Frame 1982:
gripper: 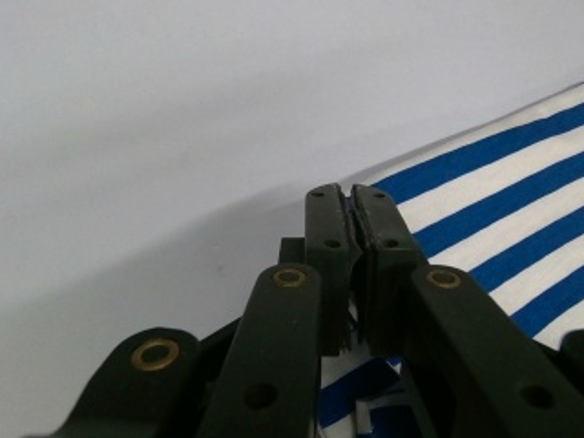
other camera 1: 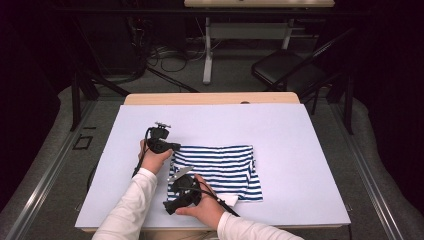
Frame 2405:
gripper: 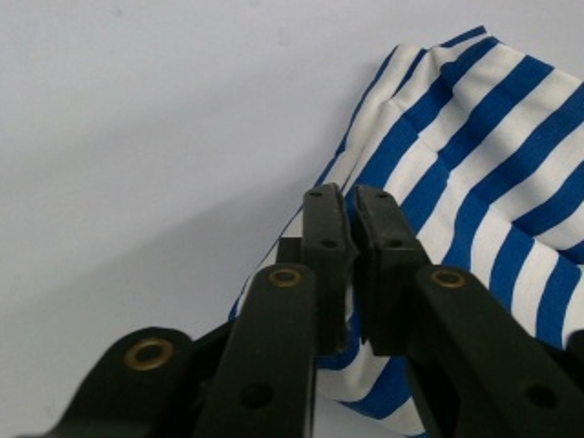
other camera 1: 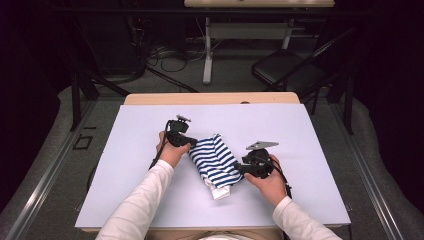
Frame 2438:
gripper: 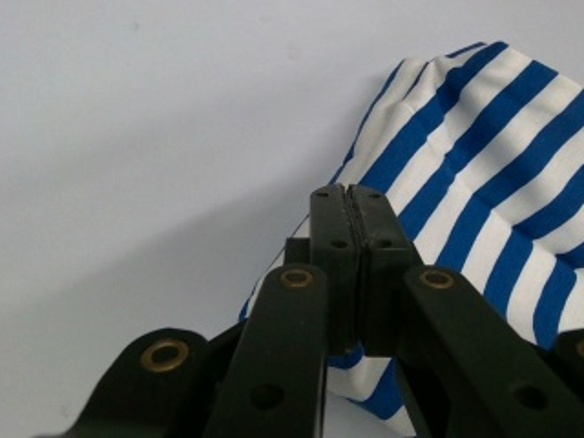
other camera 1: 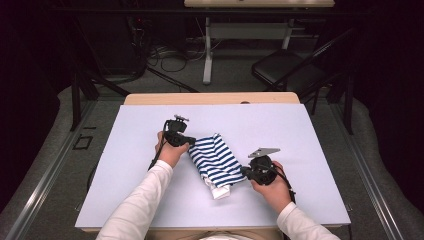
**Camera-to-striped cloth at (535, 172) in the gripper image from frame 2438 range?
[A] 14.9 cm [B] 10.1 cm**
A

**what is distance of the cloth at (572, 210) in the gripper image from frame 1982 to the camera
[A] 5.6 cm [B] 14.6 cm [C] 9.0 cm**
B

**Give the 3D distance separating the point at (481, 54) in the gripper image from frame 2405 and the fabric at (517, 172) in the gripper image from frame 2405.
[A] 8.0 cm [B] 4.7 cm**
B

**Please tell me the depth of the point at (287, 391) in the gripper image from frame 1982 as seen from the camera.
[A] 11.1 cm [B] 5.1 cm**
B

